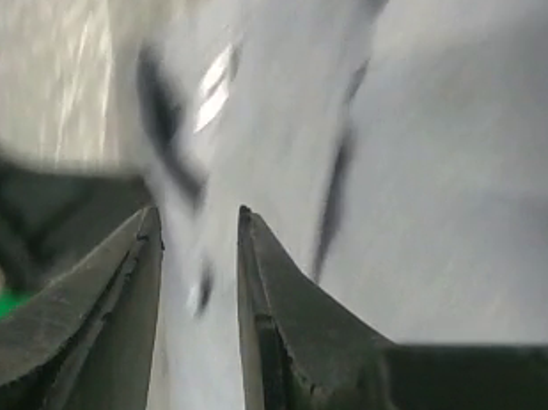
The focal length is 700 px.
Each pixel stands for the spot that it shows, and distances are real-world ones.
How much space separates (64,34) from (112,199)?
0.197 m

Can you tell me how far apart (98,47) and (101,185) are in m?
0.123

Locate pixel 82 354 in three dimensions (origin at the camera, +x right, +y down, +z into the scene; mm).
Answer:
(-22, 17, 81)

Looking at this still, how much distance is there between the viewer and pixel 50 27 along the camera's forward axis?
53.6cm

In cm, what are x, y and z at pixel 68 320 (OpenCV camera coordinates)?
(-2.6, 1.4, 8.8)

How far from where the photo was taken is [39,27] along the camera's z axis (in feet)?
1.844

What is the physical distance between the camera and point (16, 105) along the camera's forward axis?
674mm

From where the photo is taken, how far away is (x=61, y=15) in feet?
1.664

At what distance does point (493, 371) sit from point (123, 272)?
3.25 inches

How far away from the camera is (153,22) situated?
36.7 centimetres

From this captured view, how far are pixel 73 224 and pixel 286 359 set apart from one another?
31.0 centimetres

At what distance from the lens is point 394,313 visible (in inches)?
8.06

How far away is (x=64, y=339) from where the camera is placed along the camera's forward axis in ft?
0.265

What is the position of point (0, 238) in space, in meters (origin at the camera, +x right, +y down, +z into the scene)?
(-0.141, 0.017, 0.353)

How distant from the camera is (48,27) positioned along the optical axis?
541 mm

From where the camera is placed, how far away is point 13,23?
0.643 m
